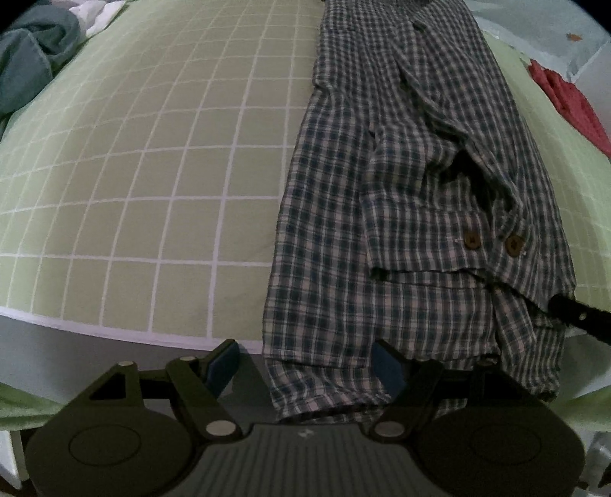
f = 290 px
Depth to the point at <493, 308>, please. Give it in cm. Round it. 16cm
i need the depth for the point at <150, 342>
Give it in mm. 142mm
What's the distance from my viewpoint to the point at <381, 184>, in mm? 168mm
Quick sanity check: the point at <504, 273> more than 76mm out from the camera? Yep
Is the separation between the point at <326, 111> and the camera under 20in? Yep
